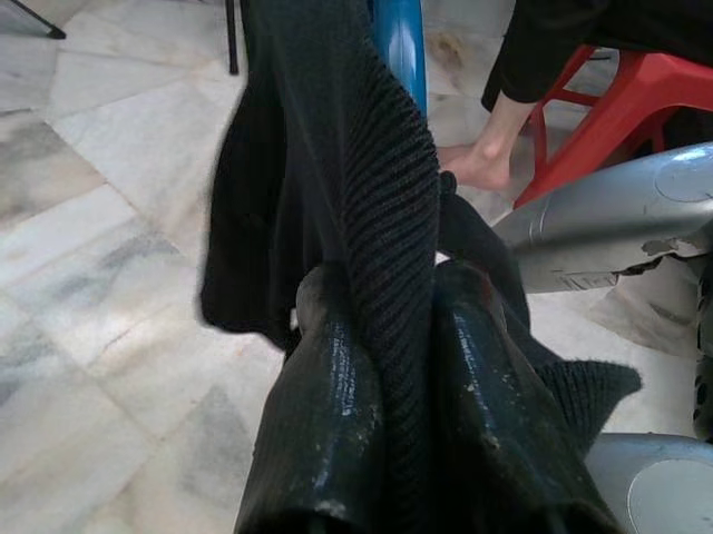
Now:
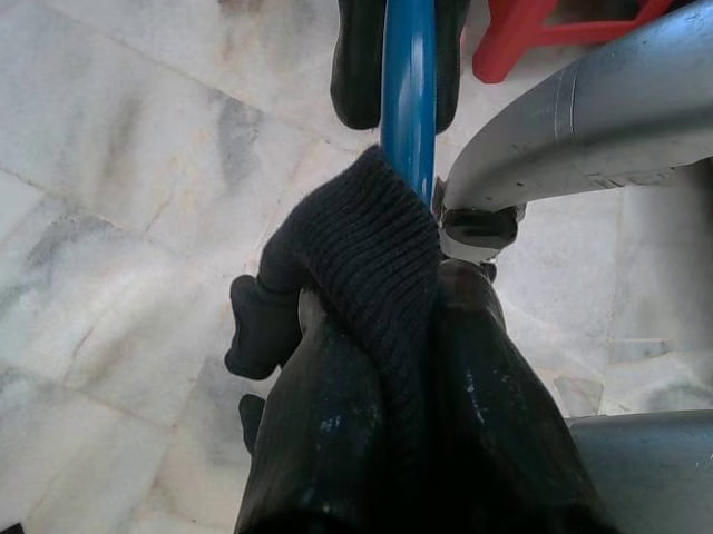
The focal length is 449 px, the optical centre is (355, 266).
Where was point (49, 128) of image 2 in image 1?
[161, 168]
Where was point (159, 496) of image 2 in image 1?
[123, 503]
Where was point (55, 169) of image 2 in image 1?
[152, 199]
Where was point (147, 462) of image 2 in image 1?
[126, 465]
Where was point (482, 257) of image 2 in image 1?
hidden
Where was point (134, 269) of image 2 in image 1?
[181, 292]
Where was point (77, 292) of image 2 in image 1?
[129, 296]
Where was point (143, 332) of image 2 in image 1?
[168, 346]
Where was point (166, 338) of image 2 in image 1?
[186, 358]
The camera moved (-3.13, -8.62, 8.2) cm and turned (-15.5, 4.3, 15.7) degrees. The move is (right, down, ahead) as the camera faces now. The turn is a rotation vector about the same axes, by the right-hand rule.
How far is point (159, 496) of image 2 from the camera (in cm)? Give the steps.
Same point in image 1: (123, 503)
Lens distortion: small
Without the rotation = (123, 503) rotated by (15.5, -4.3, -15.7) degrees = (161, 423)
Parallax in y = 423 - 496 = -73 px
Pixels from centre = 423 - 266 = 157 px
Depth = (focal length × move down - pixels from centre × move ahead) / parallax = (449 × (-8.62) - 157 × 8.2) / (-73) = (-3870.38 - 1287.4) / (-73) = -5157.78 / (-73) = 70.7 cm
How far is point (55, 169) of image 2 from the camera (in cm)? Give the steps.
Same point in image 1: (152, 199)
Lens distortion: small
Without the rotation = (152, 199) rotated by (15.5, -4.3, -15.7) degrees = (66, 134)
Parallax in y = 134 - 169 = -35 px
Pixels from centre = 134 - 266 = -132 px
Depth = (focal length × move down - pixels from centre × move ahead) / parallax = (449 × (-8.62) - (-132) × 8.2) / (-35) = (-3870.38 - (-1082.4)) / (-35) = -2787.98 / (-35) = 79.7 cm
